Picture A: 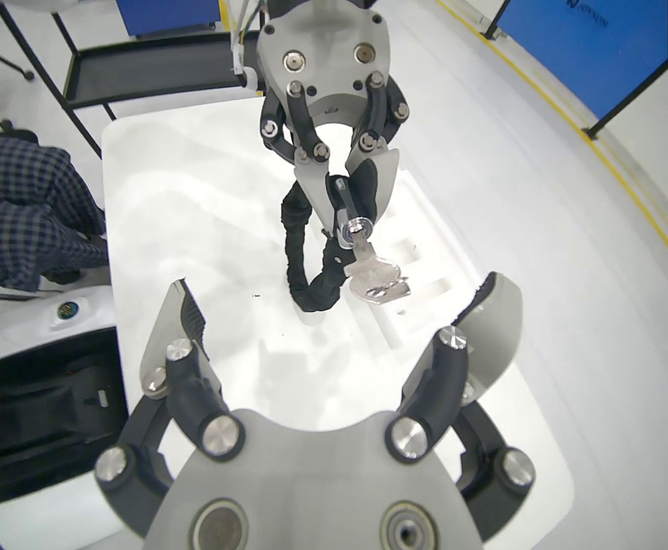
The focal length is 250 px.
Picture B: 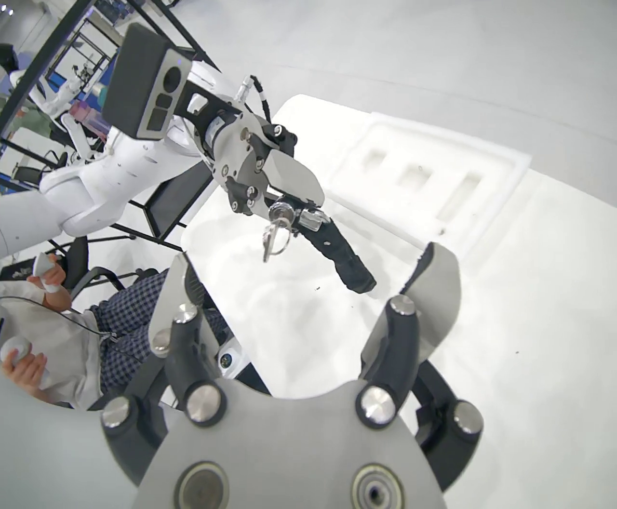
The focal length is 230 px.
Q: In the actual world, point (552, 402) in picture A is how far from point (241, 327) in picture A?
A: ~1418 mm
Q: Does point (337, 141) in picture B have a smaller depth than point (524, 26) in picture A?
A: yes
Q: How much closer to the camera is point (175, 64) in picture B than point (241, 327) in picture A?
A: 247 mm
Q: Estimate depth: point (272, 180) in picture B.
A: ~169 mm
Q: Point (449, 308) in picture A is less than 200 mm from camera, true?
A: no
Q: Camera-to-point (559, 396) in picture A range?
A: ~1022 mm
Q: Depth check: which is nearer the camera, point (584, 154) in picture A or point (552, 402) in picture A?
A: point (552, 402) in picture A
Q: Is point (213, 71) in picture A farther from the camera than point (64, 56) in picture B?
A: no
